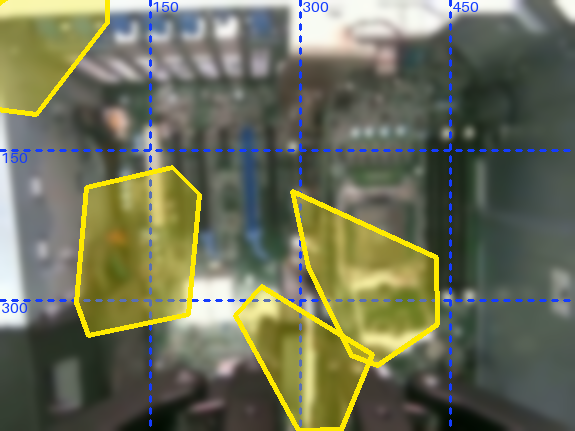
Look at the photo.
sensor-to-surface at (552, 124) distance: 27 centimeters
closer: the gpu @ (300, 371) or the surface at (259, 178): the gpu @ (300, 371)
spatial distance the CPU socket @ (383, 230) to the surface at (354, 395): 29 centimeters
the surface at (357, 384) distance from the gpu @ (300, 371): 3 centimeters
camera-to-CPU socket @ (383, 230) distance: 38 centimeters
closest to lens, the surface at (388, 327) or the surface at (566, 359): the surface at (566, 359)
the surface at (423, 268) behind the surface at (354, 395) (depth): 29 centimeters
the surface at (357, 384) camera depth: 10 centimeters
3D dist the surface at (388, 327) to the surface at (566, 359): 15 centimeters
